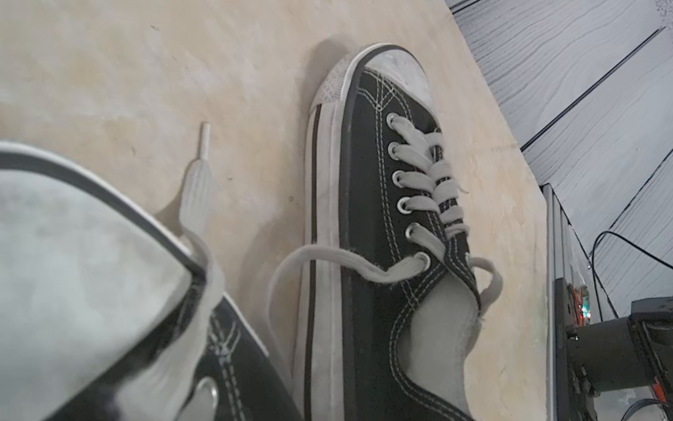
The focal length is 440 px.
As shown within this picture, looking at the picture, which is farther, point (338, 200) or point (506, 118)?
point (506, 118)

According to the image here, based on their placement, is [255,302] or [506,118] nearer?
[255,302]

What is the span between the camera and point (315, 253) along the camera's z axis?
189 mm

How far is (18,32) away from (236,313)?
10.8 centimetres

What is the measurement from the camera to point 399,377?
0.185 m

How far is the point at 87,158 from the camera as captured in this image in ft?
0.452

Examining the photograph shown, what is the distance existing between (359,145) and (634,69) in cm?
55.0

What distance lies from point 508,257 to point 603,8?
1.197ft

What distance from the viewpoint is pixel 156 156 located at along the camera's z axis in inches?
6.22

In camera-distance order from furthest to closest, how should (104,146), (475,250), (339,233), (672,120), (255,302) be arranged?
(672,120) > (475,250) > (339,233) > (255,302) > (104,146)

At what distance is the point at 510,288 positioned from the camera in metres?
0.401

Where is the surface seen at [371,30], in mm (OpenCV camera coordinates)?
(29, -132, 348)

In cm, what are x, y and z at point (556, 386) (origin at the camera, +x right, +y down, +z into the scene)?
(19.9, 14.9, 39.9)

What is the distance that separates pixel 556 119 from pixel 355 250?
1.869 feet

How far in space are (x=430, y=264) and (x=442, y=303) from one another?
18 millimetres

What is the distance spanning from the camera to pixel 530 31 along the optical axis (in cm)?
60.5

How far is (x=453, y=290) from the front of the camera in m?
0.208

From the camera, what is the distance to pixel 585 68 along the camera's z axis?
60.3 centimetres

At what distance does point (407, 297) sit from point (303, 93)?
117 mm

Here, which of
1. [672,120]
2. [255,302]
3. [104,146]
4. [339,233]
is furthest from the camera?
[672,120]

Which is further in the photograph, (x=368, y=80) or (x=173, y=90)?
(x=368, y=80)

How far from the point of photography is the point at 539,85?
63.2 centimetres

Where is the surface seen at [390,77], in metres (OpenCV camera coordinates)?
(0.031, -0.071, 0.253)
